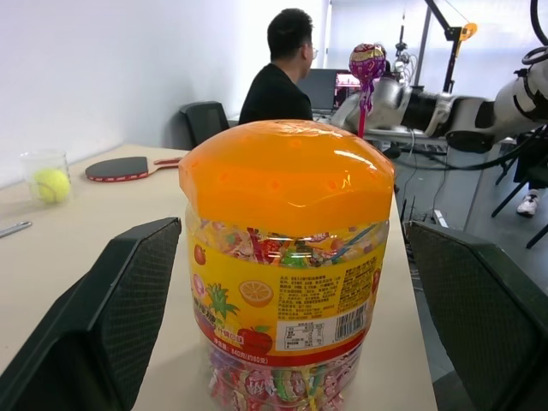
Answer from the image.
Q1. Looking at this photo, what's the depth of pixel (502, 125), in inches?
A1. 16.1in.

Q2. I want to know how far pixel (276, 219) is from the camera. I need it in inches.
A2. 6.1in.

Q3. Please report the distance between the lens and pixel (421, 105). I need it in inches.
A3. 18.2in.

Q4. Is it the case that pixel (509, 97) is closer to the camera than pixel (243, 296)? Yes or no?
A4. No.

Q5. farther from camera: pixel (151, 247) or pixel (231, 365)?
A5. Pixel (231, 365).

